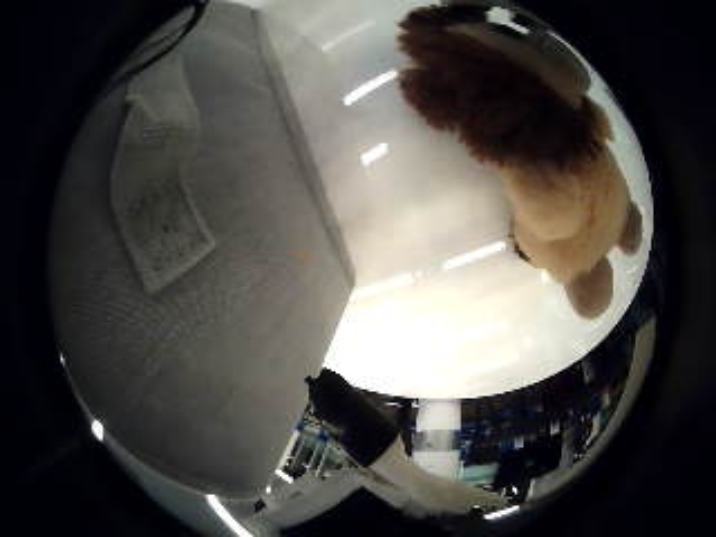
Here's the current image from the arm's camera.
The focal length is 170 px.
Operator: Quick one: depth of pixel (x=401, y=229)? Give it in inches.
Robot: 4.3 inches
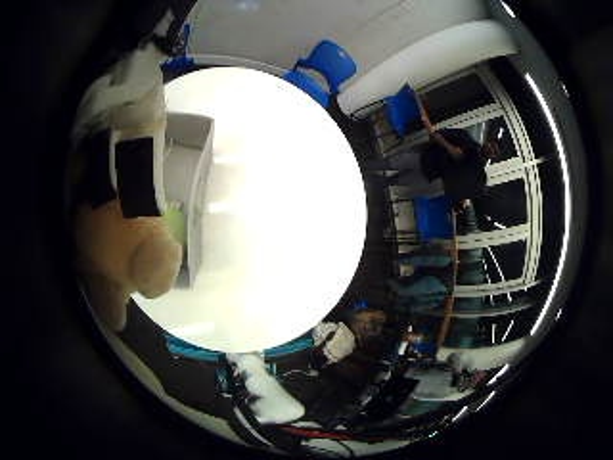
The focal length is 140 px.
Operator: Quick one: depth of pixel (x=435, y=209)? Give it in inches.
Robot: 49.1 inches
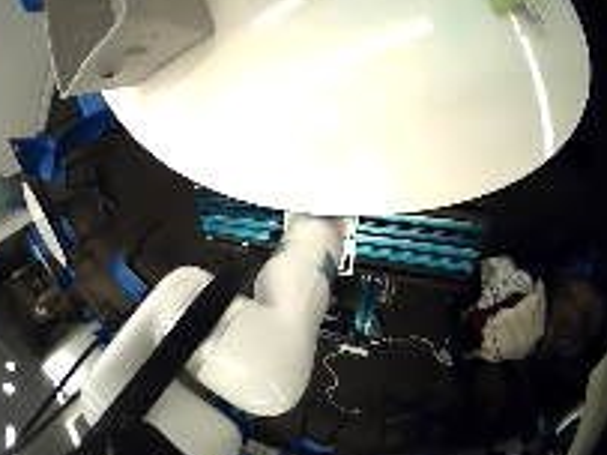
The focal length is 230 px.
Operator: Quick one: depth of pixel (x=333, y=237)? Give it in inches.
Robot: 13.4 inches
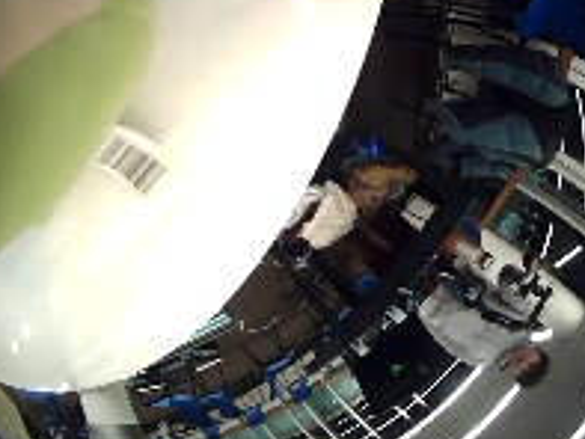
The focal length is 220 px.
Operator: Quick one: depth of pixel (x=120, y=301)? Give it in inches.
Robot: 5.9 inches
